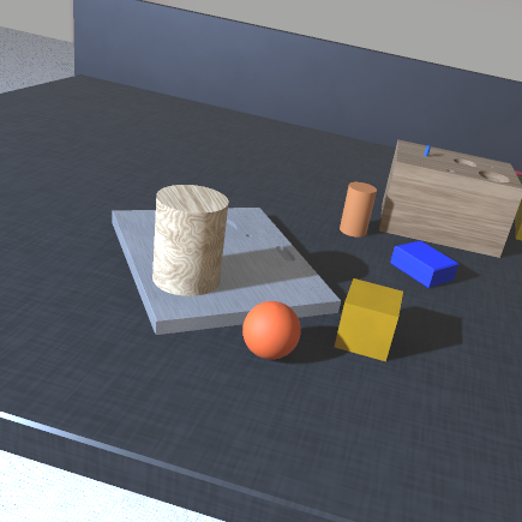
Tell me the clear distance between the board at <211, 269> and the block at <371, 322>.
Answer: 11 mm.
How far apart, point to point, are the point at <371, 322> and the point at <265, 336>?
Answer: 80 mm.
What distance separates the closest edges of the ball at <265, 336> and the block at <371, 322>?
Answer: 32 mm.
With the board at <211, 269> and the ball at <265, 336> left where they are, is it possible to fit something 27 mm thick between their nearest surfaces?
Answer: No.
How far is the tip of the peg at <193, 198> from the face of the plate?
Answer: 68 mm.
